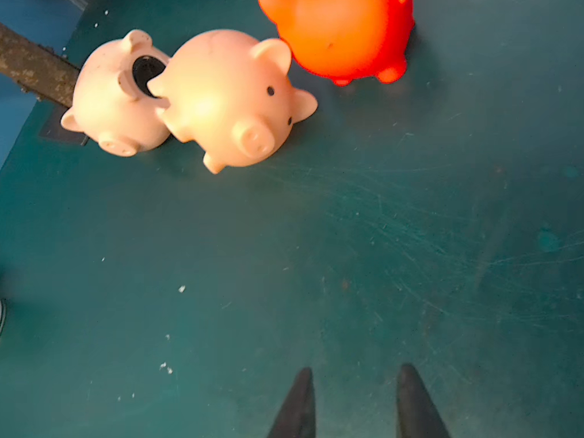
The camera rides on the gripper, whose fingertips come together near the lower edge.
For a straight-on approach to the red piggy bank @ (x=336, y=4), shift the end effector 0.9 cm to the left and 6.4 cm up.
The lateral move that lines the hand up with the peach piggy bank @ (x=237, y=105) is 8.9 cm to the left.
